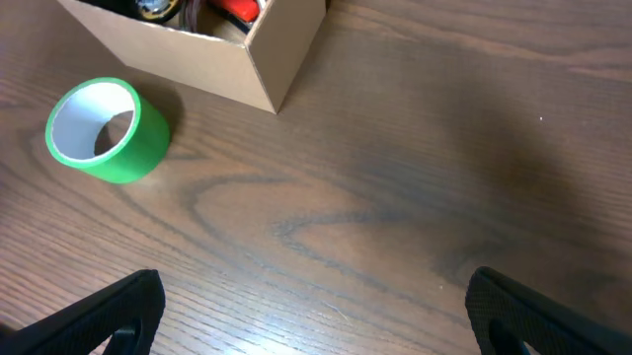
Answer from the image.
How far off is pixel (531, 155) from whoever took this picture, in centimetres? 28.0 centimetres.
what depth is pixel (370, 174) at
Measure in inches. 11.4 inches.
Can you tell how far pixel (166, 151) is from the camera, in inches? 12.5 inches.
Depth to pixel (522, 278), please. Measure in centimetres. 25.0 centimetres.
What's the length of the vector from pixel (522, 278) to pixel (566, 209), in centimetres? 7.0 centimetres.
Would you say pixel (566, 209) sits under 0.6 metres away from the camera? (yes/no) Yes.
